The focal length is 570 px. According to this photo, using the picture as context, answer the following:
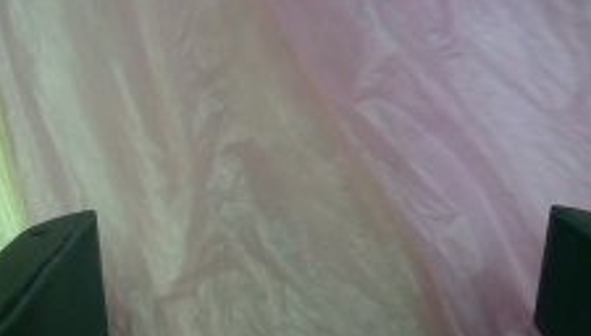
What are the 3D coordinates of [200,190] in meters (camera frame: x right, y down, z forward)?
(-0.019, 0.005, 0.115)

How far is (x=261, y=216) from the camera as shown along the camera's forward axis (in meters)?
0.115

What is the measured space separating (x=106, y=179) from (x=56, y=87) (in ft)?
0.081

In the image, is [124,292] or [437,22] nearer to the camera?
[124,292]

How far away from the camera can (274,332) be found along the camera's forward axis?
0.105 metres

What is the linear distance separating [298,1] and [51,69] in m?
0.060

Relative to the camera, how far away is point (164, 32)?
132 millimetres

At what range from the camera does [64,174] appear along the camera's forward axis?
11.4 centimetres

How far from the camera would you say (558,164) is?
0.127 m

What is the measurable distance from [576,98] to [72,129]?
0.371 feet

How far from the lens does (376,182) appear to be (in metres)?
0.121

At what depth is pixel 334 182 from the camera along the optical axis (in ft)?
0.394

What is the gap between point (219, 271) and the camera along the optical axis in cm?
10.8

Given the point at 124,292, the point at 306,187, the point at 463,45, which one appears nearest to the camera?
the point at 124,292

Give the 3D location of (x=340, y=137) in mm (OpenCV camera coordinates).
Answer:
(10, -6, 125)

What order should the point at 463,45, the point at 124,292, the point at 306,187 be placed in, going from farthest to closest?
the point at 463,45, the point at 306,187, the point at 124,292

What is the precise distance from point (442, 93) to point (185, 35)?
6.0cm

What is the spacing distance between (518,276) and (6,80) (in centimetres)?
11.5

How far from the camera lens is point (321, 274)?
0.365 feet

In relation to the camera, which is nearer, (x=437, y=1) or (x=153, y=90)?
(x=153, y=90)

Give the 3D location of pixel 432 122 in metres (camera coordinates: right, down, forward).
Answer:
(0.030, -0.010, 0.129)

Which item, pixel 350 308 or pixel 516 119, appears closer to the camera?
pixel 350 308

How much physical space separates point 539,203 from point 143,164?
3.32 inches
